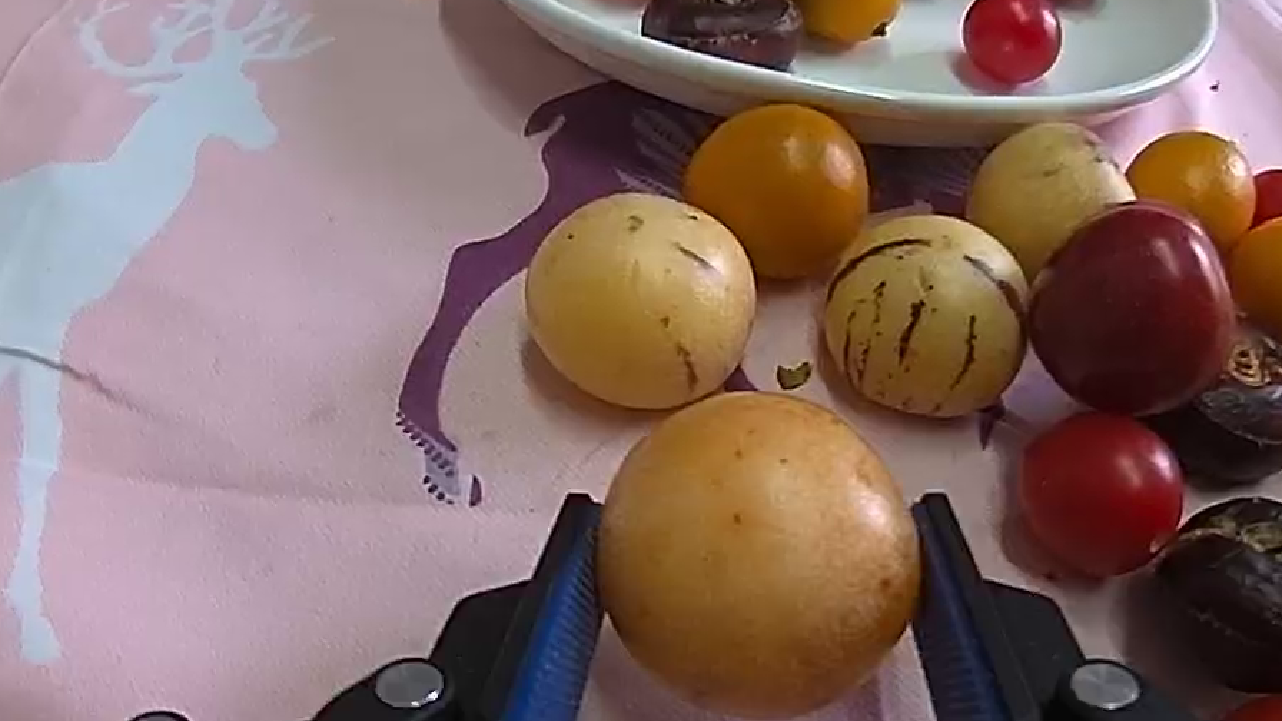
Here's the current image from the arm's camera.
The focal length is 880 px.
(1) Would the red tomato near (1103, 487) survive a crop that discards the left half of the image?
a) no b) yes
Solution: b) yes
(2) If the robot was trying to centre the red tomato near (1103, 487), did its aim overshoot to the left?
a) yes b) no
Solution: a) yes
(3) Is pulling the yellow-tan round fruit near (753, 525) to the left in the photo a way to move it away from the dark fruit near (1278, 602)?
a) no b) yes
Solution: b) yes
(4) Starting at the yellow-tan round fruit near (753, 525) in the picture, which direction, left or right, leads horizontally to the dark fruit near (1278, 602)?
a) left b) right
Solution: b) right
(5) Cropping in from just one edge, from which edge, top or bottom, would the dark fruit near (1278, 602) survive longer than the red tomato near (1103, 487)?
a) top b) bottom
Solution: a) top
